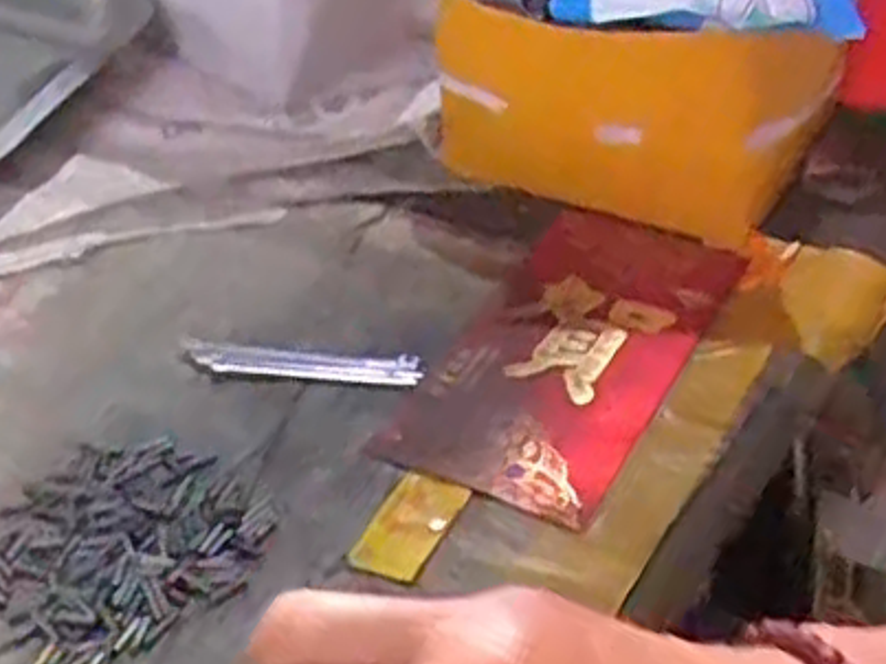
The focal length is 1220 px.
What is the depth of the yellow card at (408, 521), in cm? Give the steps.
Edge pixels: (440, 479), (375, 576)
Physical size ≈ 3.9 cm
Size in the image = √((440 − 375)² + (576 − 479)²) = 117 px
Depth = focal length × physical size / size in the image = 1220 × 3.9 / 117 = 40.7 cm
